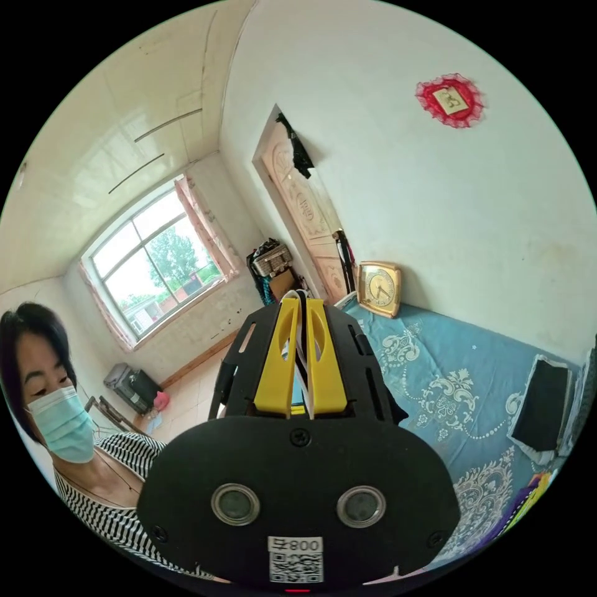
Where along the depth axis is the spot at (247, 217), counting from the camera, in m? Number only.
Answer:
2.873
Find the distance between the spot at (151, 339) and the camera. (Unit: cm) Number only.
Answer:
286.4
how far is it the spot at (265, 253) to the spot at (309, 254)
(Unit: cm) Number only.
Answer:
62.2
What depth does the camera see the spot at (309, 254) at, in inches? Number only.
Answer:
87.0
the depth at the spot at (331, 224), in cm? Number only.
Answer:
138.7
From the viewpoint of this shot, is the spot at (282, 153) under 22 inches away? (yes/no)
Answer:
no
